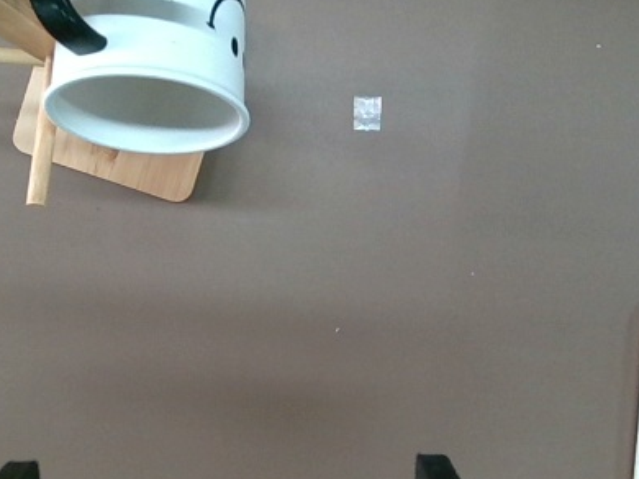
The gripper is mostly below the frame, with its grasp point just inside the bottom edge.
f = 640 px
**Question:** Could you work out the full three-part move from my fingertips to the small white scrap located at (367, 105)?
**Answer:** right 9.5 cm / up 13.8 cm / forward 41.4 cm

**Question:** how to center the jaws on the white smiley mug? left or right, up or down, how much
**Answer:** left 4.1 cm / up 12.2 cm

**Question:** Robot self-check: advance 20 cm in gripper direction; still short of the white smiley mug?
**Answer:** no

